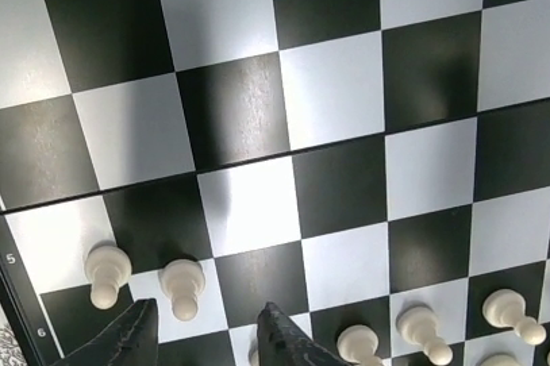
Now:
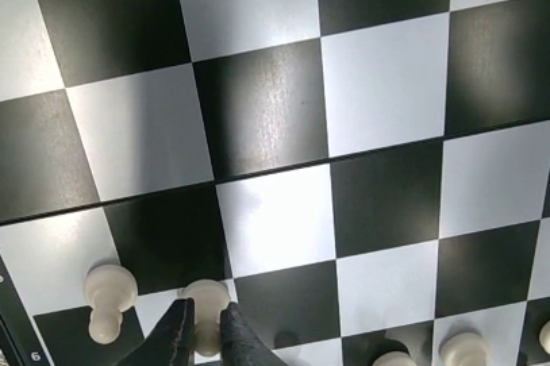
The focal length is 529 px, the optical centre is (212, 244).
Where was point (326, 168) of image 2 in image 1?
[288, 159]
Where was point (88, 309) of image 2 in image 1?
[88, 287]
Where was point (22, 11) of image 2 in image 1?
[38, 32]
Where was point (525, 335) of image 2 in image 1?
[470, 309]
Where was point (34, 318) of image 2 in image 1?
[41, 296]
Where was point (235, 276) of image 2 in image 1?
[216, 256]
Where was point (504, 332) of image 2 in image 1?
[451, 306]
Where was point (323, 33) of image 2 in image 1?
[281, 47]
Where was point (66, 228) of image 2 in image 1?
[71, 214]
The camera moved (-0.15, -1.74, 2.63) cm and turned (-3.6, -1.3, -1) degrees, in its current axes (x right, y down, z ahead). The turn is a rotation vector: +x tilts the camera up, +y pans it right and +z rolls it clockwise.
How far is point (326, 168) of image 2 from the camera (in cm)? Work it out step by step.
Match in image 1: (288, 159)
Lens distortion: small
With the camera's turn undone = (288, 159) rotated by (3.6, 1.3, 1) degrees = (303, 126)
Disparity in y = 126 - 168 = -42 px
Pixels from centre = 126 - 244 = -118 px
Depth = (focal length * move down - pixels from centre * move ahead) / disparity = (529 * (-1.74) - (-118) * 2.63) / (-42) = (-920.46 - (-310.34)) / (-42) = -610.12 / (-42) = 14.5 cm
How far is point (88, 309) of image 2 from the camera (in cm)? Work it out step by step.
Match in image 1: (88, 287)
Lens distortion: small
With the camera's turn undone = (88, 287) rotated by (3.6, 1.3, 1) degrees = (101, 251)
Disparity in y = 251 - 309 = -58 px
Pixels from centre = 251 - 244 = 7 px
Depth = (focal length * move down - pixels from centre * move ahead) / disparity = (529 * (-1.74) - 7 * 2.63) / (-58) = (-920.46 - 18.41) / (-58) = -938.87 / (-58) = 16.2 cm
